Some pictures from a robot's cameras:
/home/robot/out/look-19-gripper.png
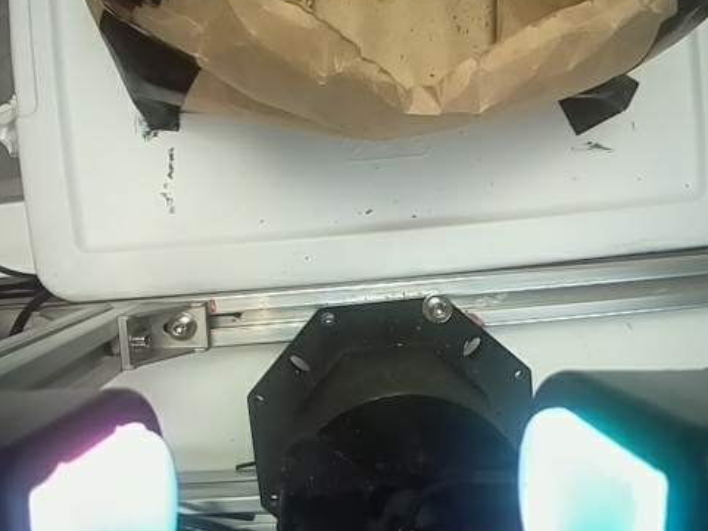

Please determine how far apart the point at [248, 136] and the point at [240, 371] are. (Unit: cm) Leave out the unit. 14
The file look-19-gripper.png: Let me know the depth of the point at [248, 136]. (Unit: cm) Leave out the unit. 27
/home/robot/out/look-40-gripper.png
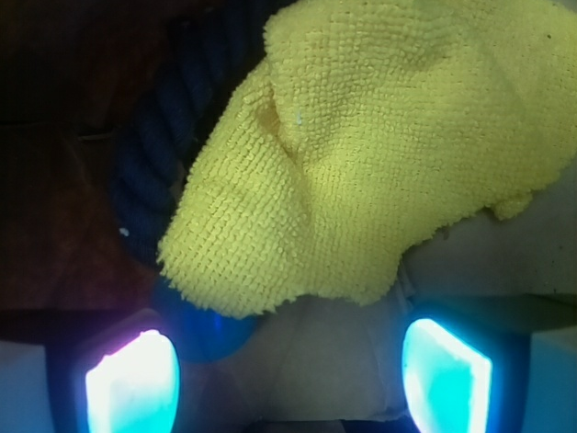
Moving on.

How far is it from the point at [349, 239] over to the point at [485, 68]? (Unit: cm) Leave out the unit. 7
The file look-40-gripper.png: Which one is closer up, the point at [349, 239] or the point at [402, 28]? point at [402, 28]
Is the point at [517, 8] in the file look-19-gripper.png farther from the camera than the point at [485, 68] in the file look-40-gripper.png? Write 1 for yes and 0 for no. 1
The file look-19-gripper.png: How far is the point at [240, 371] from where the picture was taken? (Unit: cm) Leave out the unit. 29
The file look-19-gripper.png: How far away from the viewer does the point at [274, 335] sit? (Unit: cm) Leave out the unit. 28
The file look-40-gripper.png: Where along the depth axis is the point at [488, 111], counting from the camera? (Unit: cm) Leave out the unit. 9
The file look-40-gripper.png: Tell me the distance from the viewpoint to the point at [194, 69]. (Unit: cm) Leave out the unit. 10
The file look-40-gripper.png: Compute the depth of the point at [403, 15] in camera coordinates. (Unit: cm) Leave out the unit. 8
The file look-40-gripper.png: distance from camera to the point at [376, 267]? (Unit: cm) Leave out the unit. 11
